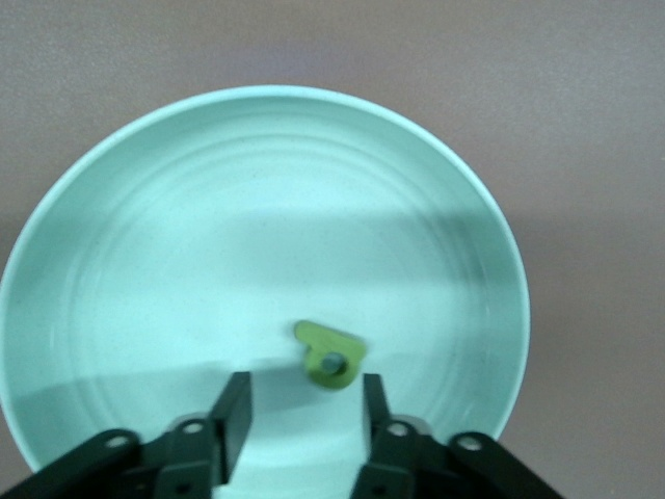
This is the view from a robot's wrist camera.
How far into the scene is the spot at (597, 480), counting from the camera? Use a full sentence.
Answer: The depth of the spot at (597, 480) is 21.9 centimeters.
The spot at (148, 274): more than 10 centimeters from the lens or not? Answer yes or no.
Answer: yes
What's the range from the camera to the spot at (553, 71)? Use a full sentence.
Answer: The range from the camera to the spot at (553, 71) is 17.1 centimeters.
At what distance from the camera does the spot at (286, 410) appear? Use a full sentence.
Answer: The depth of the spot at (286, 410) is 18.0 centimeters.
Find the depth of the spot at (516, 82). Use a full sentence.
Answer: The z-distance from the camera to the spot at (516, 82) is 17.0 centimeters.
